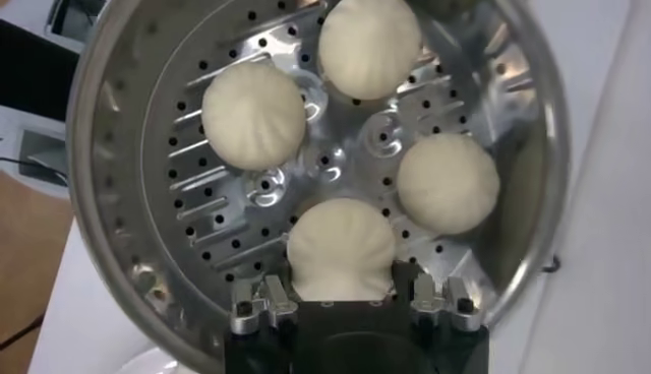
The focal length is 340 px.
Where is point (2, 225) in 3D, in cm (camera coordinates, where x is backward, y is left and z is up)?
(-108.0, 106.0, -10.3)

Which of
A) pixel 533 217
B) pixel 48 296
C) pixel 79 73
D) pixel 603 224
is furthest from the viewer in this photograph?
pixel 48 296

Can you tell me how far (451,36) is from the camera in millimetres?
254

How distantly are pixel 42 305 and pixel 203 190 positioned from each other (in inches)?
48.91

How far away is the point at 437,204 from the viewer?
0.227 meters

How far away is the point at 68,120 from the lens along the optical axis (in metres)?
0.185

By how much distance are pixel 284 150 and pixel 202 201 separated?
83 mm

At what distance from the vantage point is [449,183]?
0.733 ft

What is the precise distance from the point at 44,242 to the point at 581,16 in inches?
57.90

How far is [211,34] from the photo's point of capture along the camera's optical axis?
0.257 metres

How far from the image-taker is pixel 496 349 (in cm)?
42.5

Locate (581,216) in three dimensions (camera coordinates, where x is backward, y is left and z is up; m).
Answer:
(-0.415, -0.316, -0.029)

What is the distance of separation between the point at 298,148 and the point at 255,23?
0.103 m

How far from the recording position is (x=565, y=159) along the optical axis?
0.202m

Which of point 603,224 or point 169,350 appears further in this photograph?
point 603,224

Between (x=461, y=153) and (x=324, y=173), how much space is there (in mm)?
100

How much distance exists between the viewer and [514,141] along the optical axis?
0.232 meters

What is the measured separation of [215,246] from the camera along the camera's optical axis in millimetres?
261

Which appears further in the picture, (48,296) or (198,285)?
(48,296)

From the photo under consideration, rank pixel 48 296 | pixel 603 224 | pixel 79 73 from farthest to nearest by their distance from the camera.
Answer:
pixel 48 296 → pixel 603 224 → pixel 79 73

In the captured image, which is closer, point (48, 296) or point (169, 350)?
point (169, 350)

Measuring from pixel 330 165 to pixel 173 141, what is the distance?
0.123m

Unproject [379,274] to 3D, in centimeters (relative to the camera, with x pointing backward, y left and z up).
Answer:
(-22.4, -3.4, -5.4)
